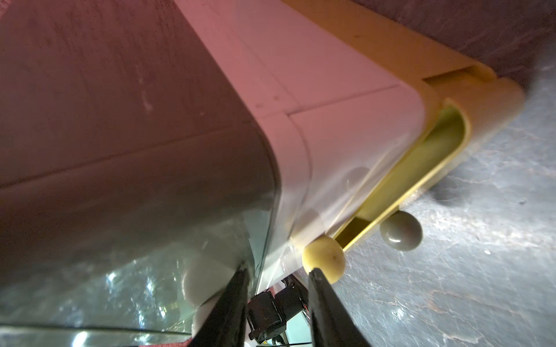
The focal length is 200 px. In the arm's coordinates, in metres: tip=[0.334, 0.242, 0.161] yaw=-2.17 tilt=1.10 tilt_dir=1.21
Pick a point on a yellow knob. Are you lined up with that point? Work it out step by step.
Yellow knob: at (323, 253)
Where the gripper would land if lowered vertically: (447, 182)
Error right in the image ≈ -0.008 m
Error up in the image ≈ -0.019 m
Image right, in the arm's axes = (cos(yaw), sin(yaw)) = (cos(-2.17), sin(-2.17)) = (-0.564, -0.826)
Image up, in the arm's axes = (-sin(yaw), cos(yaw)) = (0.826, -0.564)
Move = error right × image right + error up × image up = -0.008 × (-0.564, -0.826) + (-0.019) × (0.826, -0.564) = (-0.011, 0.017) m
Target = tip + move = (0.334, 0.242) + (-0.011, 0.017) = (0.323, 0.259) m
Distance to move = √((-0.011)² + 0.017²) = 0.02025 m
Lined up (within 0.02 m)? 0.02025 ≥ 0.02, so no
